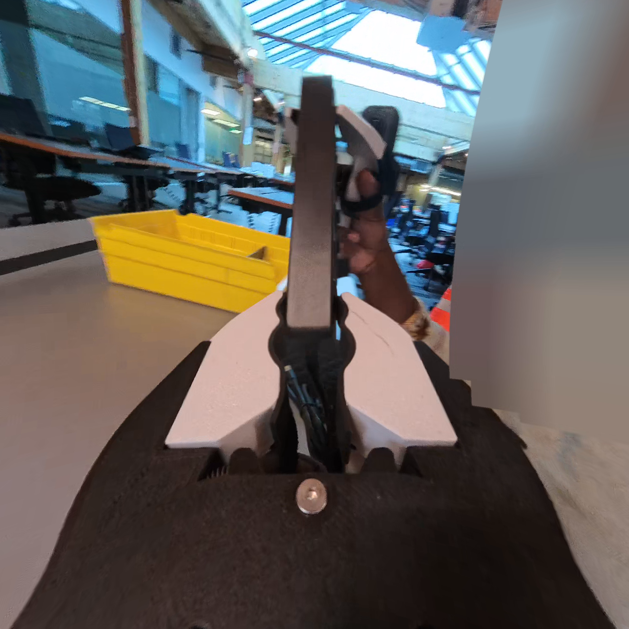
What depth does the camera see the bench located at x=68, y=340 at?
11.8 inches
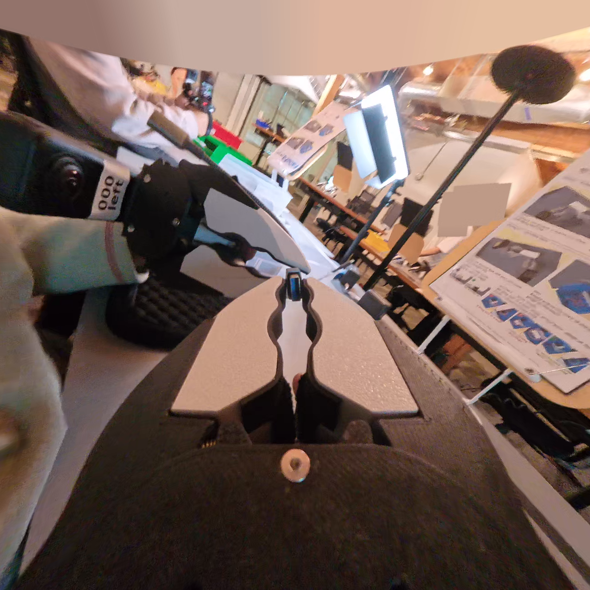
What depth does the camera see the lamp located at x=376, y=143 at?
31.2 inches
